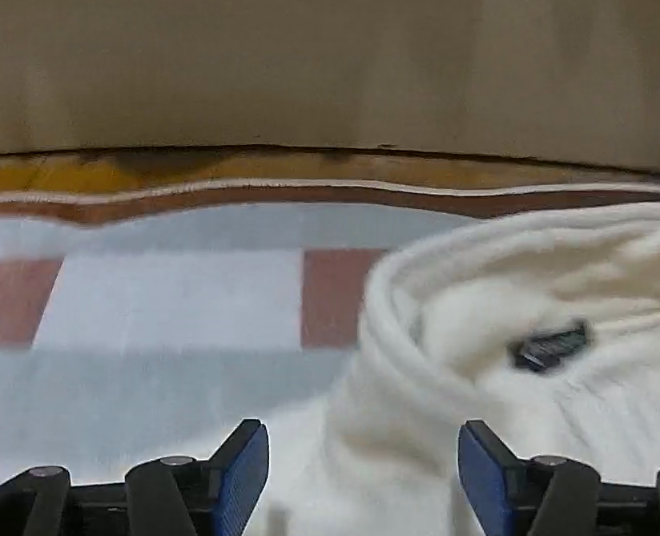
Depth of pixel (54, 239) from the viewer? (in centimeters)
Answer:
It's 33.7 cm away.
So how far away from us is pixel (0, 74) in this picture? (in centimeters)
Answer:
Close to 35.2 cm.
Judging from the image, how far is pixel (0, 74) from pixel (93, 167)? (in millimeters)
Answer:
roughly 97 mm
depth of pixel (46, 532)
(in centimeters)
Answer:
That's 7.2 cm.
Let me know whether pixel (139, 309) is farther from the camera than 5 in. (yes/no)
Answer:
yes
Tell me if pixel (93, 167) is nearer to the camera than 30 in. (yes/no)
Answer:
yes
